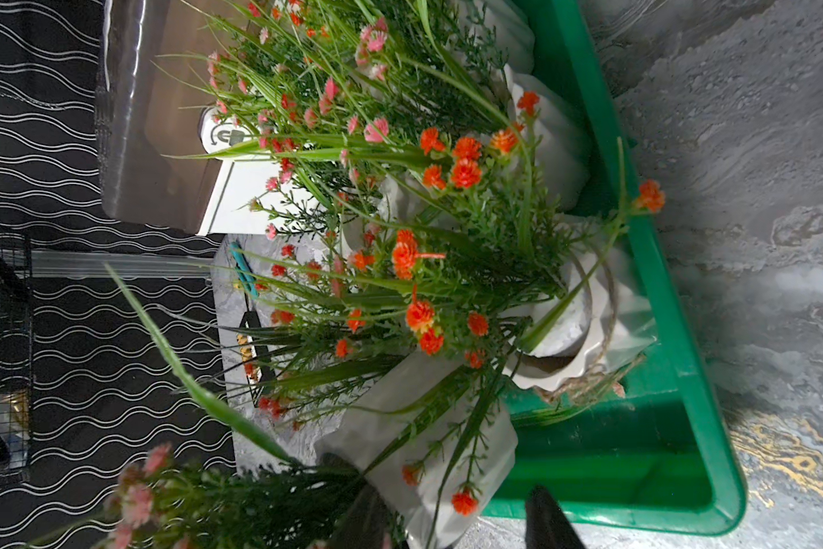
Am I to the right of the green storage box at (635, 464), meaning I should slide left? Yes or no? no
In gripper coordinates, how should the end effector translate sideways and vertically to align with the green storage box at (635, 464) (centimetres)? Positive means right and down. [10.6, 10.2]
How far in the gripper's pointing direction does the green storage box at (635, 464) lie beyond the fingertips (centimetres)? 10.3
